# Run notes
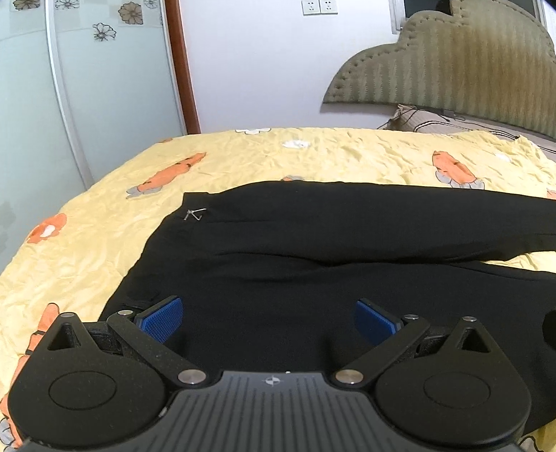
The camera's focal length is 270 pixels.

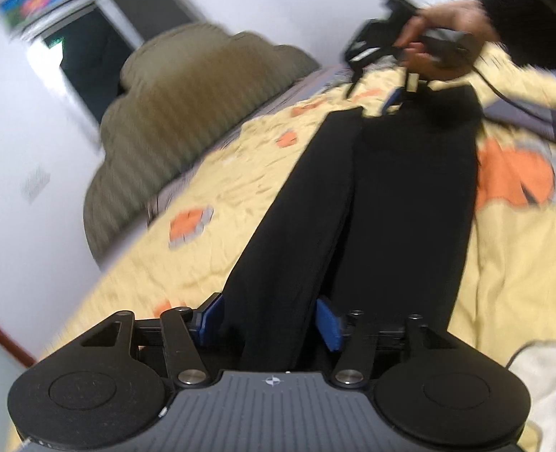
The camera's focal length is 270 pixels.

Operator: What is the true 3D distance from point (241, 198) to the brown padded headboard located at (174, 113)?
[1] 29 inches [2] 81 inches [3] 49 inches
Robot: 3
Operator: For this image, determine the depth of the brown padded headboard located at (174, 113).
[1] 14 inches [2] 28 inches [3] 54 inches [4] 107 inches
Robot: 3
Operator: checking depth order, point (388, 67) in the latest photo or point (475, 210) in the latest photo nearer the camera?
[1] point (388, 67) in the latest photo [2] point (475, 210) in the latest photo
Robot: 2
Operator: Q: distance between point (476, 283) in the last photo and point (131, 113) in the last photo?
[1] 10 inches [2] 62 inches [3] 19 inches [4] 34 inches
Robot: 2
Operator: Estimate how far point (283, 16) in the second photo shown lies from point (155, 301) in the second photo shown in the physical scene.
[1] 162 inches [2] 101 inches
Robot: 2
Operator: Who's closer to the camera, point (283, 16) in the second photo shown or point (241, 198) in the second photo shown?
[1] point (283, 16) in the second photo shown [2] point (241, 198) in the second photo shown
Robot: 2
